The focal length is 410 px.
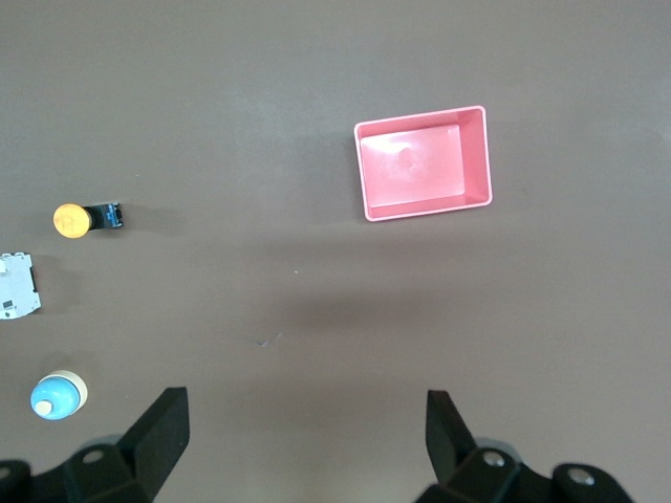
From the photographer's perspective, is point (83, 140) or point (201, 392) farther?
point (201, 392)

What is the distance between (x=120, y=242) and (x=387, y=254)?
35.3cm

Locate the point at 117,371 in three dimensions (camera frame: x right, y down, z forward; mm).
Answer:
(-309, 166, 565)

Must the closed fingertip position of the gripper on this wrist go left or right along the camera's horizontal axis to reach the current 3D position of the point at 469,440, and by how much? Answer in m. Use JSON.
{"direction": "right", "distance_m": 0.049}

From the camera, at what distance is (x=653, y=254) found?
1.766 feet

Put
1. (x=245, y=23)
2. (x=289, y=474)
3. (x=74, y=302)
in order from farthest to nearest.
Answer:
(x=289, y=474)
(x=74, y=302)
(x=245, y=23)

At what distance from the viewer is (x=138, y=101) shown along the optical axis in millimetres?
502

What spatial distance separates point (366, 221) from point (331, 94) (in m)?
0.164

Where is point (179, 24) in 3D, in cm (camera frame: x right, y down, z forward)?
(-19.2, -27.7, 48.6)

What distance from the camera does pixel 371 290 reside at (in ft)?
1.791

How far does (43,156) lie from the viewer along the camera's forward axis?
20.19 inches

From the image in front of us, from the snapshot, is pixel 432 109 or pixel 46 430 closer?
pixel 432 109

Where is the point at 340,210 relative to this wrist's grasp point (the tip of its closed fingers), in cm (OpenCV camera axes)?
(1.3, -11.5, 36.3)

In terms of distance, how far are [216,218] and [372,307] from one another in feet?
0.781

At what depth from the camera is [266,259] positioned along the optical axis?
53.8cm

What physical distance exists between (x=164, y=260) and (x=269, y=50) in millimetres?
300

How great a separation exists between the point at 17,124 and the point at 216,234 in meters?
0.282

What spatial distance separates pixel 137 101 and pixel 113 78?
0.128ft

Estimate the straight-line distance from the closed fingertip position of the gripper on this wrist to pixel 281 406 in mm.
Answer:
445

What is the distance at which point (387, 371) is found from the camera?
566 millimetres

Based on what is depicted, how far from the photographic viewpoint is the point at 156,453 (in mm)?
123

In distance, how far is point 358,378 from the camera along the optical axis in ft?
1.862

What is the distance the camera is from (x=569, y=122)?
509 mm

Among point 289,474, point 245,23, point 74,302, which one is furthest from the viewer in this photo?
point 289,474

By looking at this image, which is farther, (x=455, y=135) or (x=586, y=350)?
(x=586, y=350)

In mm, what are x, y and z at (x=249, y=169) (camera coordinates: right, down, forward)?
(-114, -107, 517)

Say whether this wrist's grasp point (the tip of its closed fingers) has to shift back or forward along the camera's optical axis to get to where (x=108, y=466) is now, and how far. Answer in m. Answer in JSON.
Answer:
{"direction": "back", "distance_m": 0.061}
